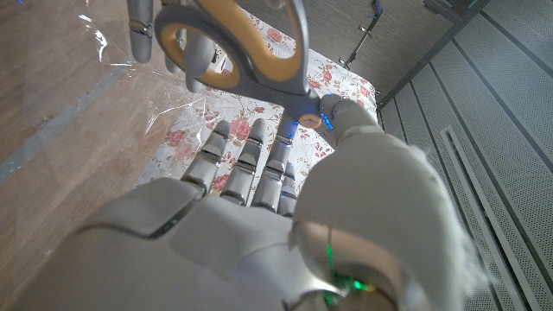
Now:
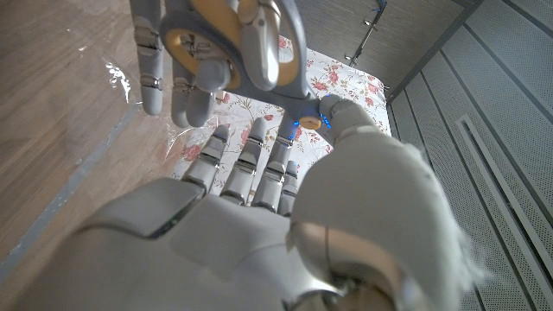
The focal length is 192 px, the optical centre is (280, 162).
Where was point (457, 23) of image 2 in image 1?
[446, 38]
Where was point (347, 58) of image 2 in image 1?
[341, 61]
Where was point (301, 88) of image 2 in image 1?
moved
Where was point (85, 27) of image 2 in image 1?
out of view
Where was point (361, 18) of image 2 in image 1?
[357, 23]
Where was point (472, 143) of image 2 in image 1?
[454, 153]
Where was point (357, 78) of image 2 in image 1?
[350, 79]
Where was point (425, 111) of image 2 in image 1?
[412, 120]
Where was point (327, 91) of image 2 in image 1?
[320, 89]
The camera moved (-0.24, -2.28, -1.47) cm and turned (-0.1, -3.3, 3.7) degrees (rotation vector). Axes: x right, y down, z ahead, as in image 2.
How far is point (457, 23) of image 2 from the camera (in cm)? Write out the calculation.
Same point in image 1: (446, 38)
Lens distortion: small, but non-square pixels can throw off triangulation
Depth ≈ 152.0 cm
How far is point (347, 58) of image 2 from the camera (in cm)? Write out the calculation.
Same point in image 1: (341, 61)
Lens distortion: small, but non-square pixels can throw off triangulation
Depth ≈ 187.2 cm
